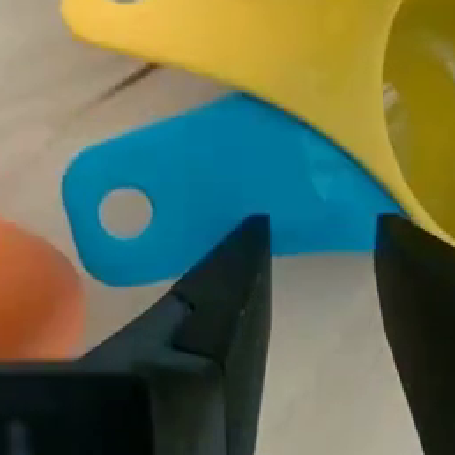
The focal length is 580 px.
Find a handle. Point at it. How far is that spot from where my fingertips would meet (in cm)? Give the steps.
Where the fingertips would meet: pixel (323, 250), depth: about 10.9 cm
Handle: pixel (228, 163), depth: about 11.7 cm
Forward = object depth - fingertip depth = 11.7 - 10.9 = 0.8 cm
Right of the fingertips: about -1.9 cm
Down from the fingertips: about -1.6 cm
Distance = sqrt(forward^2 + right^2 + down^2) = sqrt(0.8^2 + (-1.9)^2 + (-1.6)^2) = 2.6 cm
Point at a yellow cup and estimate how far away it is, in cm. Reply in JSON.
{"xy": [432, 46], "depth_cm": 17.4}
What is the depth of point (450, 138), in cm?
17.4
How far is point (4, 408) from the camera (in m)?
0.034
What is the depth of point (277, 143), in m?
0.118
